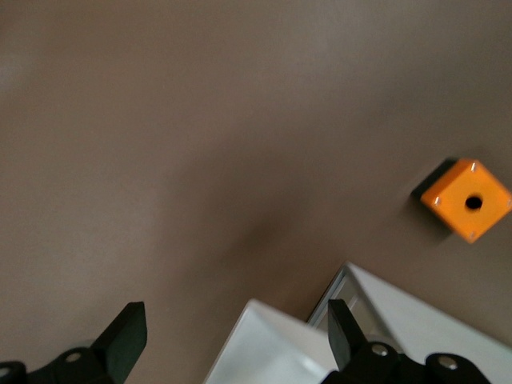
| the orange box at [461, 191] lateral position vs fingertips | right: 10.5 in |
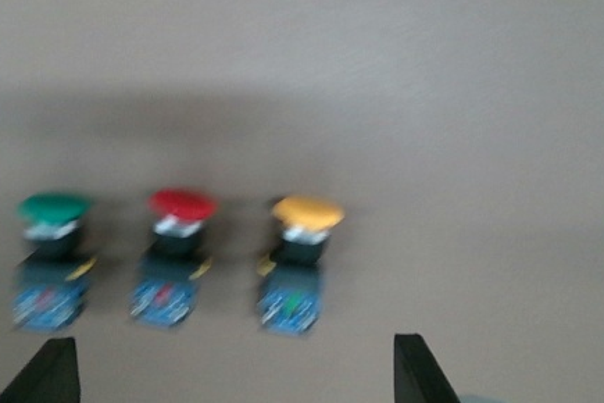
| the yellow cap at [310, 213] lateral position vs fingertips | right: 1.4 in |
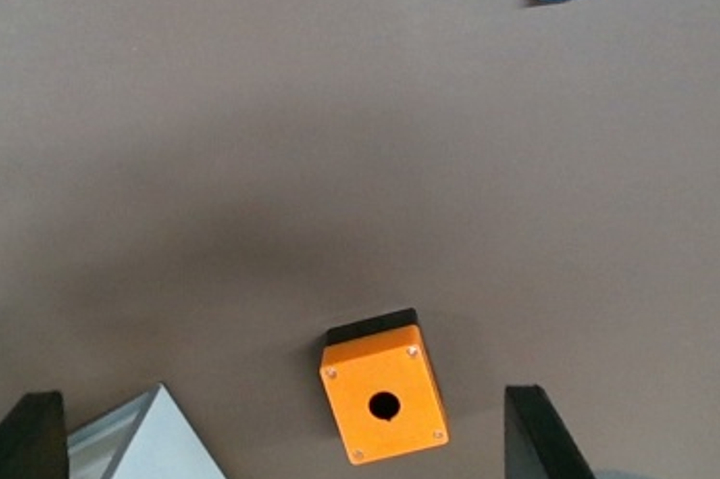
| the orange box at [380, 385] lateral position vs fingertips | right: 1.8 in |
